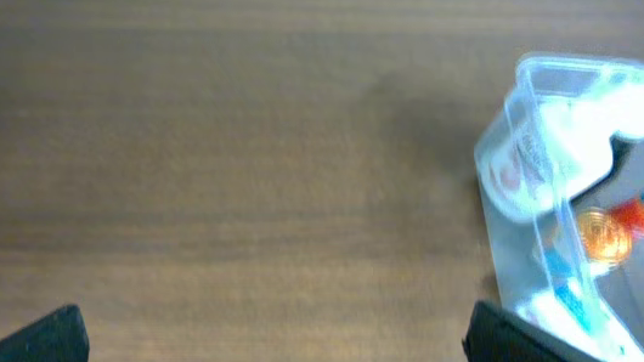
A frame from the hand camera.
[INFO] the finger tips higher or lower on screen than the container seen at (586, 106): lower
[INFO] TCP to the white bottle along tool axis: 18.1 centimeters
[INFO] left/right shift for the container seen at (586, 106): 20.3 centimeters right
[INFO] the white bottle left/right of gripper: right
